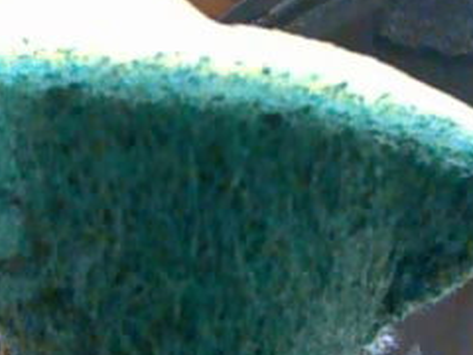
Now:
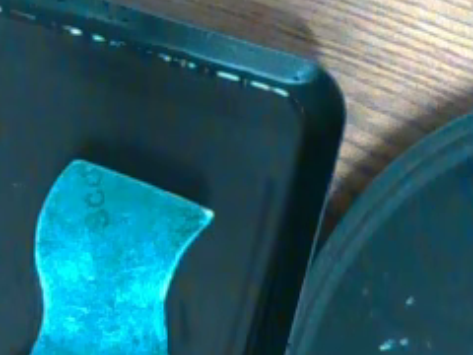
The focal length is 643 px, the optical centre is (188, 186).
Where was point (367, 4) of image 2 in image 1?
out of view
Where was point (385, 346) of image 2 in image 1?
hidden
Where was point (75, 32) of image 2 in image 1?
out of view
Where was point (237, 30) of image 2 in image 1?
out of view
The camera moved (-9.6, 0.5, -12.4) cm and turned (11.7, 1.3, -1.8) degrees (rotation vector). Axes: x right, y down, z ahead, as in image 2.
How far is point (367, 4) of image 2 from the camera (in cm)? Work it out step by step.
In image 1: out of view, so can't triangulate
Depth by eye ≈ 33.3 cm
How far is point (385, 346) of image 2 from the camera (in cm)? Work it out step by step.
In image 1: hidden, so can't triangulate
Depth by eye ≈ 31.5 cm
